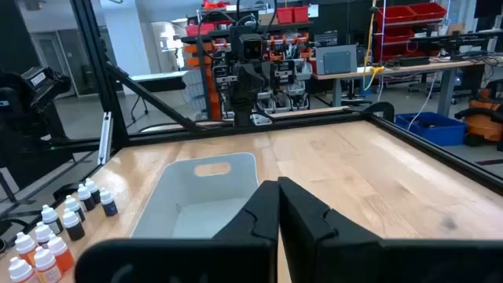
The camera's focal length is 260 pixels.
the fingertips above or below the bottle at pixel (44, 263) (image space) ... above
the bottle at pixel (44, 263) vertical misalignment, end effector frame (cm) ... down 17.7
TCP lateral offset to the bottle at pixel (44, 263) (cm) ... left 25.2
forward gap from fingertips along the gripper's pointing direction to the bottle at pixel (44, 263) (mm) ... 129
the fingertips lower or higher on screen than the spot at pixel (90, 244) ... higher
